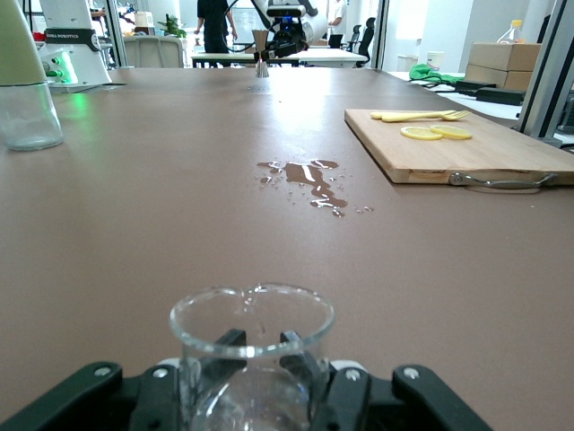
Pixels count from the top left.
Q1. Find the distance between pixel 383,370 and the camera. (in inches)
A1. The range from the camera to pixel 383,370 is 6.5 in.

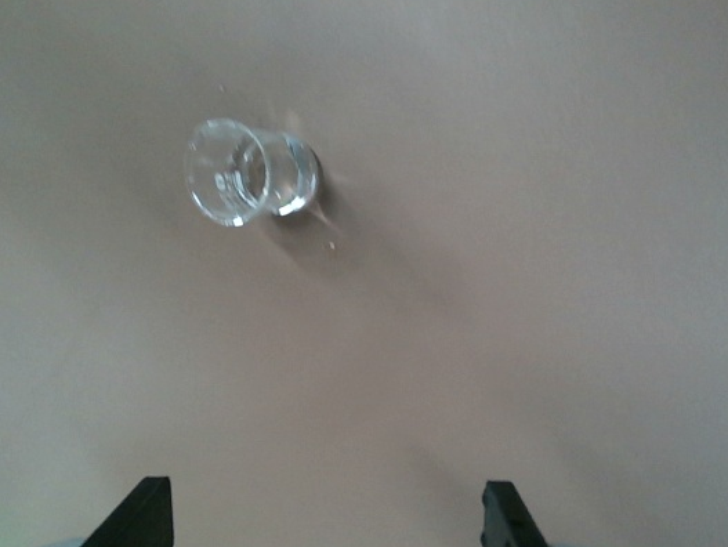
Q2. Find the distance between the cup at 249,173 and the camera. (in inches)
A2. The range from the camera to the cup at 249,173 is 12.2 in.

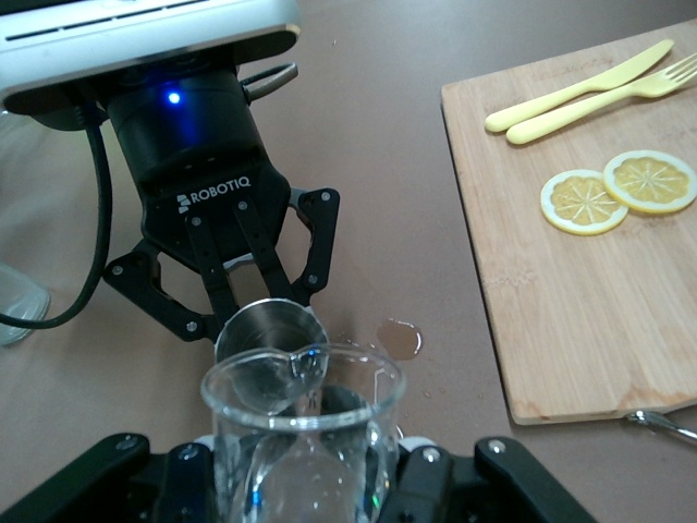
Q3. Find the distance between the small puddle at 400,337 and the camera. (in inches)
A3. The range from the camera to the small puddle at 400,337 is 12.2 in.

